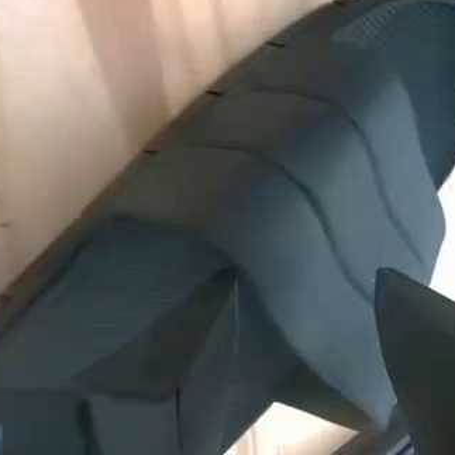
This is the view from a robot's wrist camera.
left or right for the ribbed sole at column 428, row 69
Format: JSON
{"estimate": "right"}
How much more must the gripper move forward for its fingers to be level with the ribbed sole at column 428, row 69? Give it in centimeters. Format: JSON
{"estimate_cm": 10.8}
quick one: wrist camera frame, up or down for the fingers to point at the ribbed sole at column 428, row 69
Format: JSON
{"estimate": "up"}
